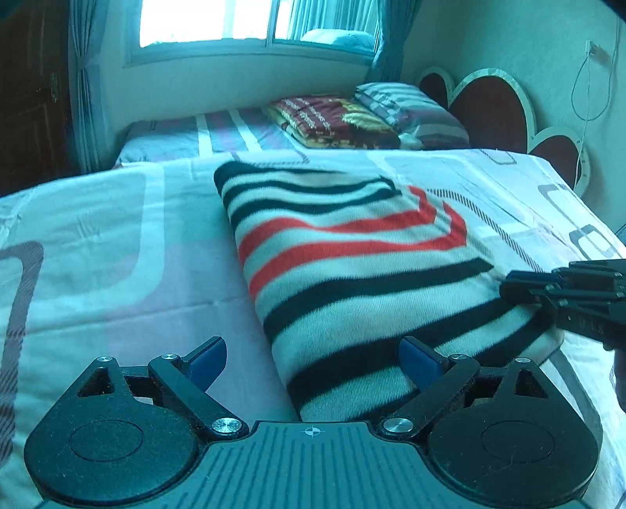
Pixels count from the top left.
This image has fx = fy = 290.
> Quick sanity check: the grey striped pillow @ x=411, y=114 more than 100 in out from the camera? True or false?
False
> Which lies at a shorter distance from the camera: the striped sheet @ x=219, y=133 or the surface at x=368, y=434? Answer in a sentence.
Weighing the striped sheet @ x=219, y=133 against the surface at x=368, y=434 for camera distance, the nearer is the surface at x=368, y=434.
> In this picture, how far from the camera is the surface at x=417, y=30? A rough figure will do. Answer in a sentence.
The surface at x=417, y=30 has a depth from the camera of 1.43 m.
